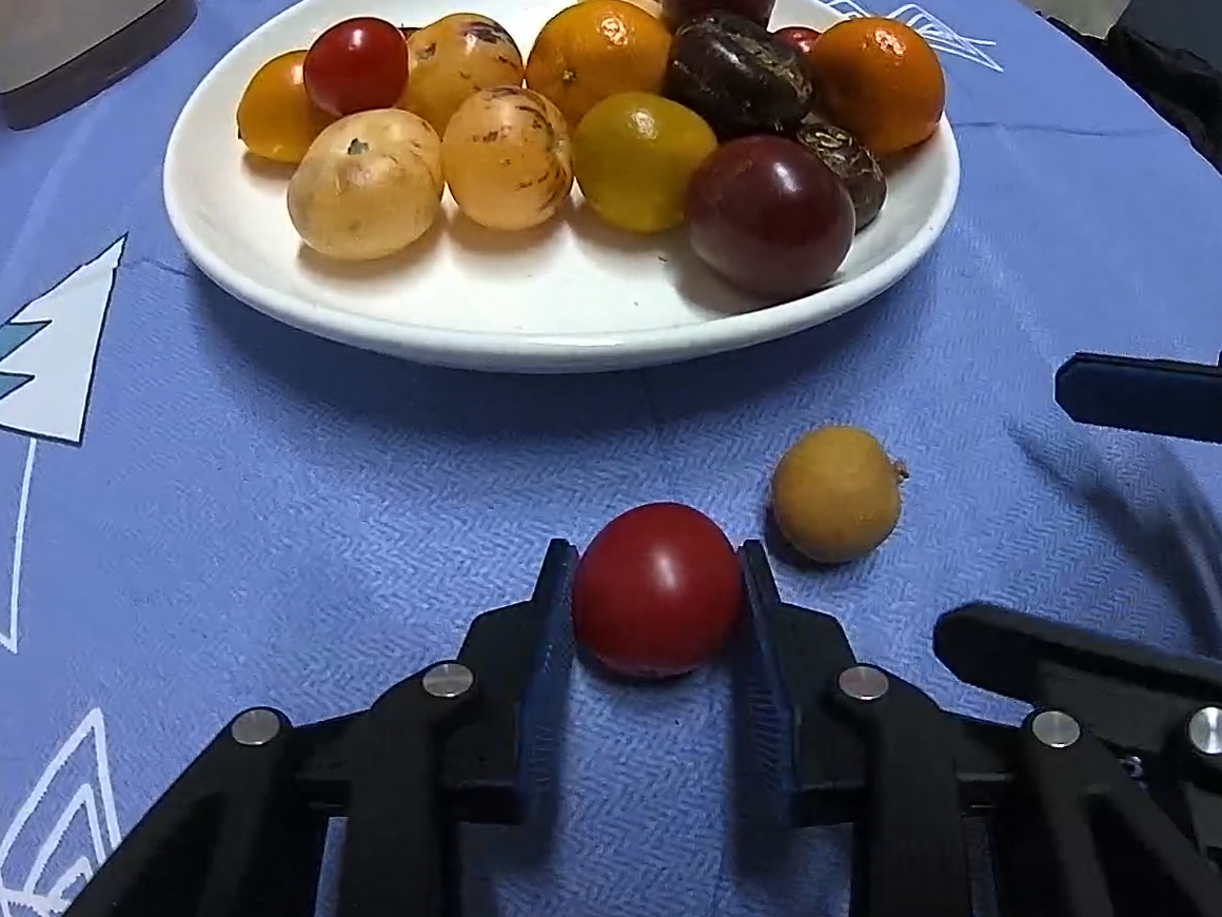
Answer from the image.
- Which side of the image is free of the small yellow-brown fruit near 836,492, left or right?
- left
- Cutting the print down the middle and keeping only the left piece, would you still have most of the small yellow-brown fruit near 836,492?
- no
